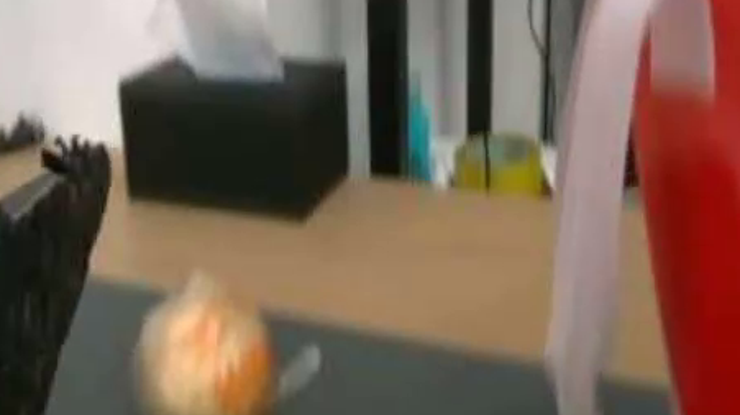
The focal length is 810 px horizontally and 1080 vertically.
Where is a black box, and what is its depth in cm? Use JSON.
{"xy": [210, 143], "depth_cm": 78.8}
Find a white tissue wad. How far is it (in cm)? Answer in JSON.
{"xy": [210, 20], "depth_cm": 78.0}
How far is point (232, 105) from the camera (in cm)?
77.0
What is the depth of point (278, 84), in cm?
78.5
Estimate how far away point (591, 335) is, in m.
0.24
